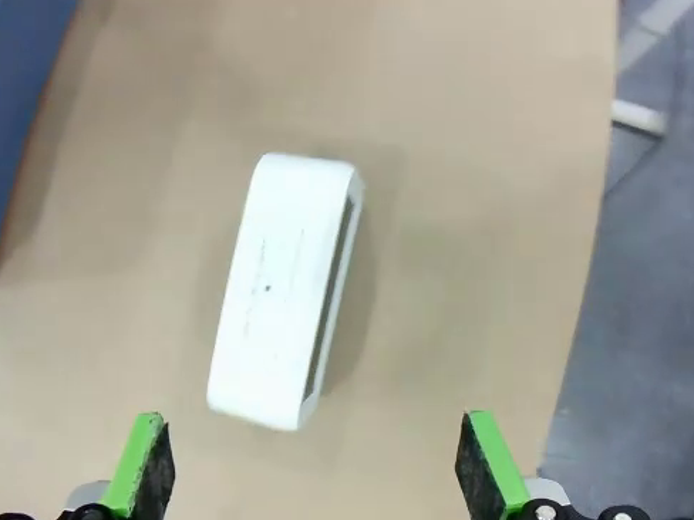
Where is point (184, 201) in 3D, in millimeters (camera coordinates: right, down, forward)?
(-106, -39, 324)

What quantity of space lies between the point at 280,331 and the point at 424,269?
108 millimetres

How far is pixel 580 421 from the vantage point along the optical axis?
1.040 meters

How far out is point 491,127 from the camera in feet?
1.007

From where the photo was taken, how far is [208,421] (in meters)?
0.311

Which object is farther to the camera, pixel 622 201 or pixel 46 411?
pixel 622 201

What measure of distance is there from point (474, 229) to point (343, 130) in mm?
102

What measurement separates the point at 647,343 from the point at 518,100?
0.979 metres

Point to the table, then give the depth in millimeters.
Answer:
[468, 124], 309 millimeters

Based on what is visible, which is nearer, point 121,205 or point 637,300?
point 121,205

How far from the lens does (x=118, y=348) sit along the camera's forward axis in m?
0.321

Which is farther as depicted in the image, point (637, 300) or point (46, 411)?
point (637, 300)

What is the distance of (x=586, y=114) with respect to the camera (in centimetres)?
30.2

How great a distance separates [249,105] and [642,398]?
110.8cm

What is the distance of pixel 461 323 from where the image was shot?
11.82 inches

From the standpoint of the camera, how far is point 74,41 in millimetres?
349

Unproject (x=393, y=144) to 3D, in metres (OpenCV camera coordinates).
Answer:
(0.028, -0.072, 0.313)

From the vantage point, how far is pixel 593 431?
103.5 centimetres
